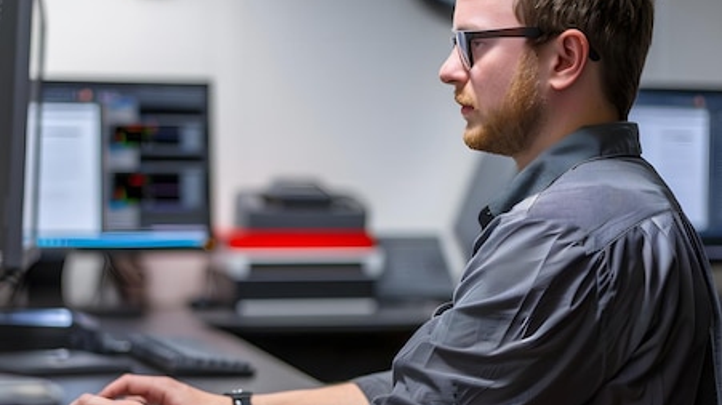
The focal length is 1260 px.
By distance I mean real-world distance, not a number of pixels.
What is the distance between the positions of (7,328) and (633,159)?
4.34ft

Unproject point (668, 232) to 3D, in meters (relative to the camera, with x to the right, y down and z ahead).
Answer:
(0.32, 0.03, 1.32)

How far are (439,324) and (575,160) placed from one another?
275mm

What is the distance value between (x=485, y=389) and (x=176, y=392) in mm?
576

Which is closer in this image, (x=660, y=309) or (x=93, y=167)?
(x=660, y=309)

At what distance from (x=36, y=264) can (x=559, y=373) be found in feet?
7.32

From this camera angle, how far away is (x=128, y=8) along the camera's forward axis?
3453 millimetres

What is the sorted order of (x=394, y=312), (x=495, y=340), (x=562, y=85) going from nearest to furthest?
(x=495, y=340), (x=562, y=85), (x=394, y=312)

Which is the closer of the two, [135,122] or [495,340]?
[495,340]

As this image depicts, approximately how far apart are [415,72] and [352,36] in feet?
0.70

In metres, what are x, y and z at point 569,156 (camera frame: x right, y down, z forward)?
(0.24, -0.05, 1.45)

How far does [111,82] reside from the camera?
3.19 m

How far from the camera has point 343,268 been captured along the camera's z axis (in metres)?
3.18

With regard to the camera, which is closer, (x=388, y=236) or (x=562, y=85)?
(x=562, y=85)

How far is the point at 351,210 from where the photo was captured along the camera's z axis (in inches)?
128

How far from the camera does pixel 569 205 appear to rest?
4.31 feet

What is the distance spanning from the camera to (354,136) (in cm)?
364

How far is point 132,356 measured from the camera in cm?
227

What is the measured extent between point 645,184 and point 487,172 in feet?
7.02

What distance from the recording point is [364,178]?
3647 millimetres

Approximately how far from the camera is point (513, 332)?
1.24m

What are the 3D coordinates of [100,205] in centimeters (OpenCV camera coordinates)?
(-66, 1, 315)

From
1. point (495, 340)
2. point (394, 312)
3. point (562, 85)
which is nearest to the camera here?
point (495, 340)
